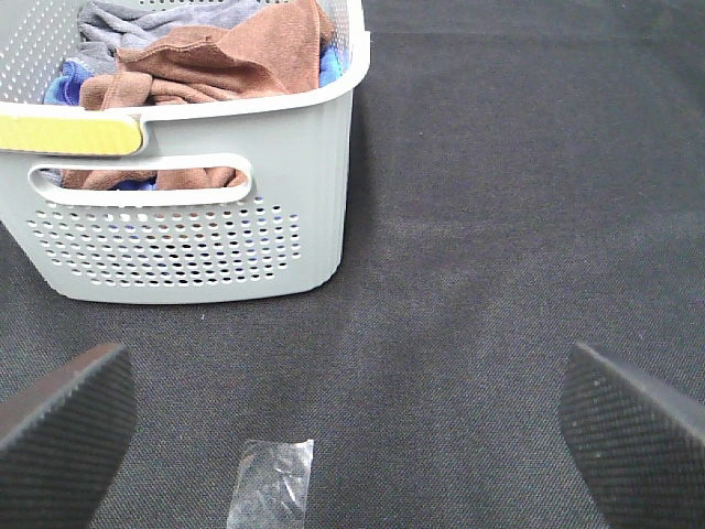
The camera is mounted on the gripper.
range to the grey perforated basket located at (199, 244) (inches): 14.1
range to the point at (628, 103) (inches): 24.1
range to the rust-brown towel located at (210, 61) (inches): 17.2
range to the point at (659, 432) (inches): 3.5
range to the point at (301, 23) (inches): 20.3
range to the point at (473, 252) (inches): 18.3
